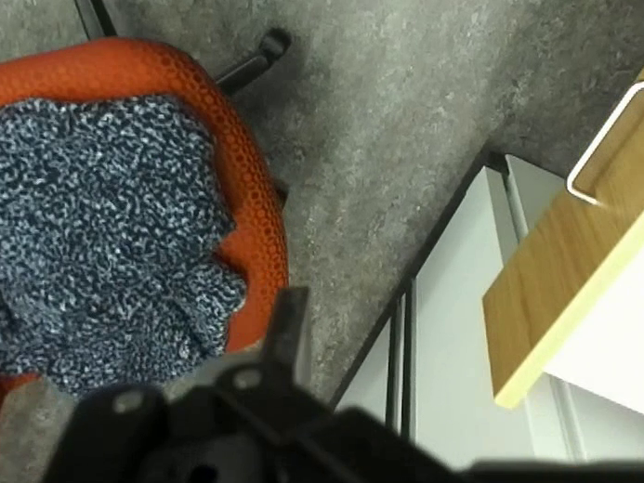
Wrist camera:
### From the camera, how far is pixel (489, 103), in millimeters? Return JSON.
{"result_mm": 1325}

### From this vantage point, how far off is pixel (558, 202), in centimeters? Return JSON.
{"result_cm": 61.8}

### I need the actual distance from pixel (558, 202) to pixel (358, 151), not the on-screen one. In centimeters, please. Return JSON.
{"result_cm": 83.6}

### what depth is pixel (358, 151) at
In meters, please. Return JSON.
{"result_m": 1.427}

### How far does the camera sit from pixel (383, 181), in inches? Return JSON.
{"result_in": 57.3}

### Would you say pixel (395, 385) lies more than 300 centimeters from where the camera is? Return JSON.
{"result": false}

